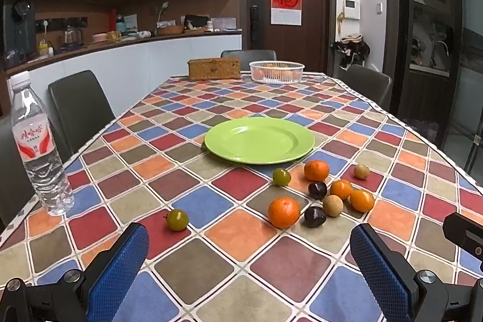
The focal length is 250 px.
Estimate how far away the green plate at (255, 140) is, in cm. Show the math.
Physical span: about 21.8 cm
Edges: (204, 140), (314, 140)
Span in the image = 314 - 204 = 110 px
Depth = focal length * physical span / span in the image = 250 * 21.8 / 110 = 49.5 cm
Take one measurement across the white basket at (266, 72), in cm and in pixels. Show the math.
Physical span: about 23.9 cm
Edges: (250, 71), (302, 73)
Span in the image = sqrt((302 - 250)^2 + (73 - 71)^2) = 52 px
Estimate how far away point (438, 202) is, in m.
0.319
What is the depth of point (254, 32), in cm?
239.5
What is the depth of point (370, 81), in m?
0.888
